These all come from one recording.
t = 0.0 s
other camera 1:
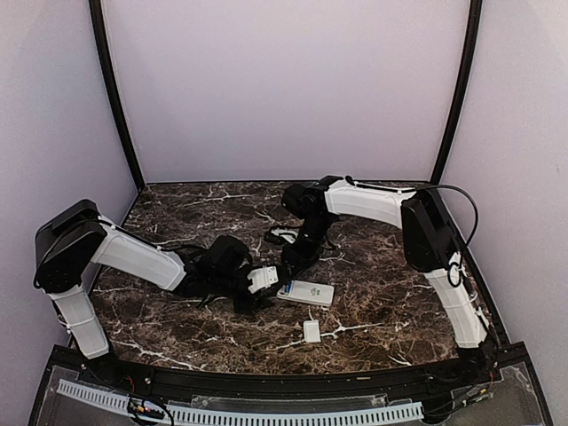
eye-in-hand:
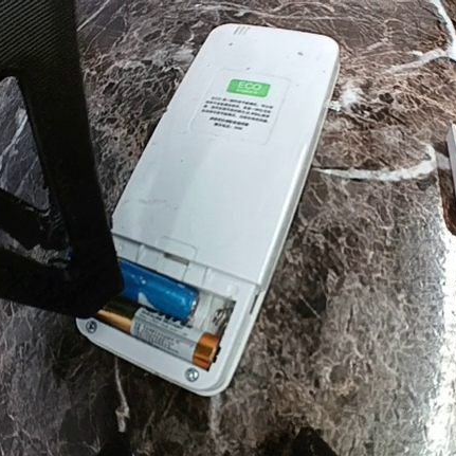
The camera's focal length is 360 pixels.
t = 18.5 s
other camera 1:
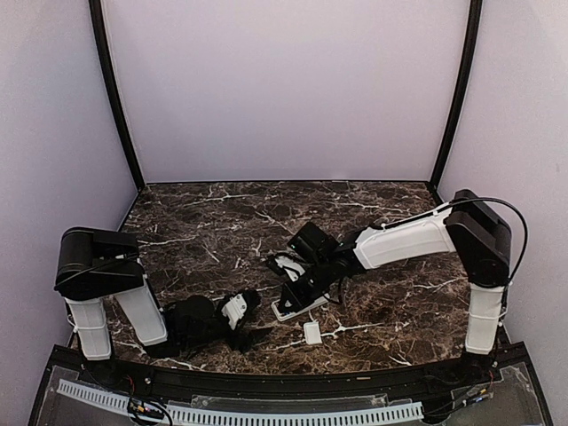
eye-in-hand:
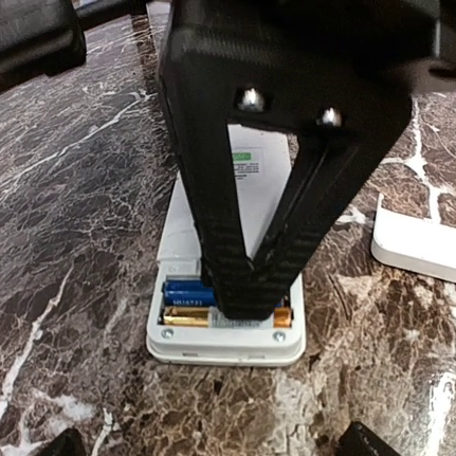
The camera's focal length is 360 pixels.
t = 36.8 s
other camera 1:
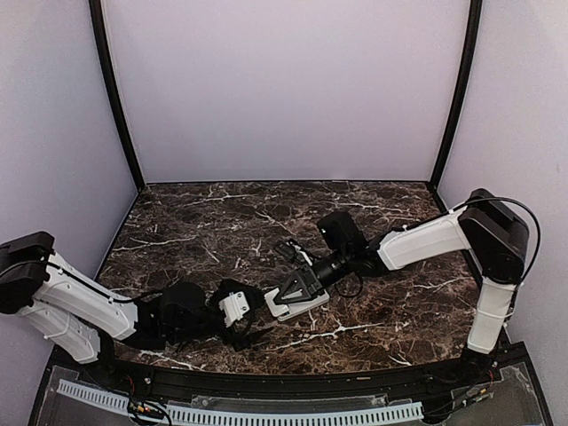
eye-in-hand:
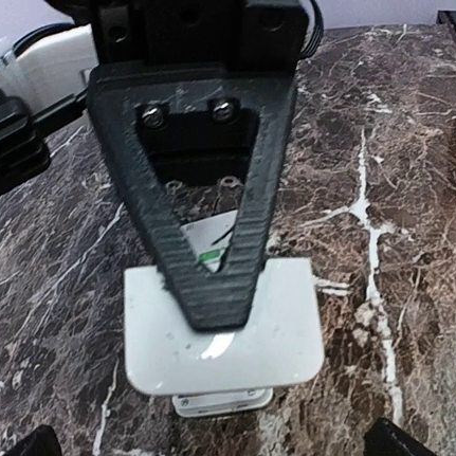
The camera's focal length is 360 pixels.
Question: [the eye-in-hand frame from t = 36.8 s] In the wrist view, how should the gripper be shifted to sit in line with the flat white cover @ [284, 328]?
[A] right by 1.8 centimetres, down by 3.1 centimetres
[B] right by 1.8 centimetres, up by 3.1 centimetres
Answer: B

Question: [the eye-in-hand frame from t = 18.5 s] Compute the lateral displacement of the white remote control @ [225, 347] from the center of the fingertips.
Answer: right by 0.4 centimetres

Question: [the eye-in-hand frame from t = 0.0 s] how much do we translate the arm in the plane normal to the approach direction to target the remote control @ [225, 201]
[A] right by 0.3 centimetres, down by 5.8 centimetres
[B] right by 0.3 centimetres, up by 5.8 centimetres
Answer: B

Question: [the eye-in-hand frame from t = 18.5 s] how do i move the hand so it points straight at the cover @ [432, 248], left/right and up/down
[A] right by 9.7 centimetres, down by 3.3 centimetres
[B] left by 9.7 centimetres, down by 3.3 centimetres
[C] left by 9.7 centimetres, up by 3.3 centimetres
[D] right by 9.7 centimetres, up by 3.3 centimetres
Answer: D

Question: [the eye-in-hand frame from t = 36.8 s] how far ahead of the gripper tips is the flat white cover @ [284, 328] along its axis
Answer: 1.6 centimetres

